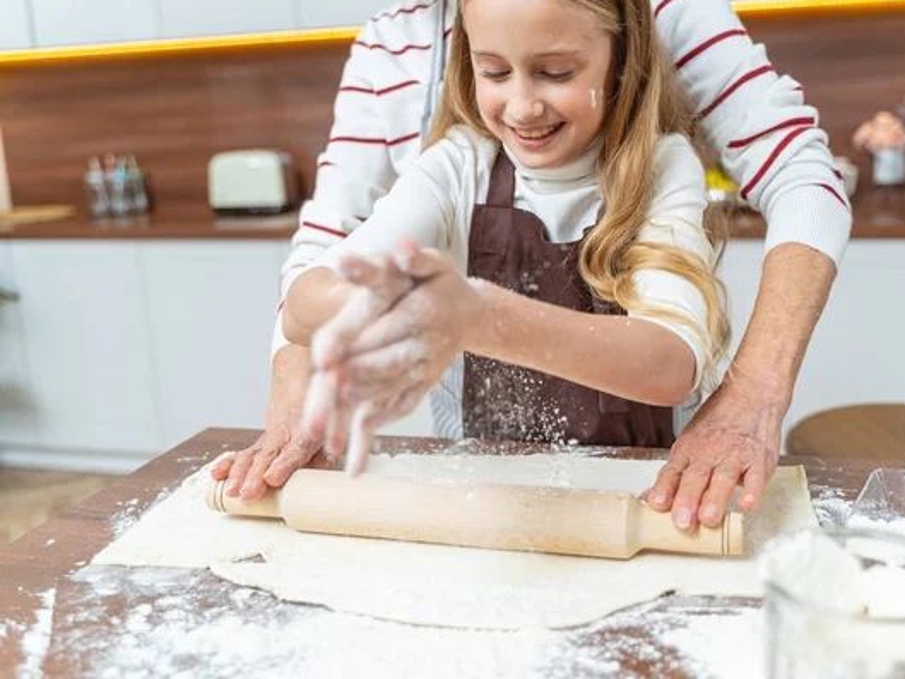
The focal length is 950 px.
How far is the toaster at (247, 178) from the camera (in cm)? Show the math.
Edges: (207, 181), (296, 181)
Actual span ≈ 26.6 cm
Span in pixels = 296 - 207 = 89 px
Depth = focal length · actual span / span in pixels = 950 · 26.6 / 89 = 283.9 cm
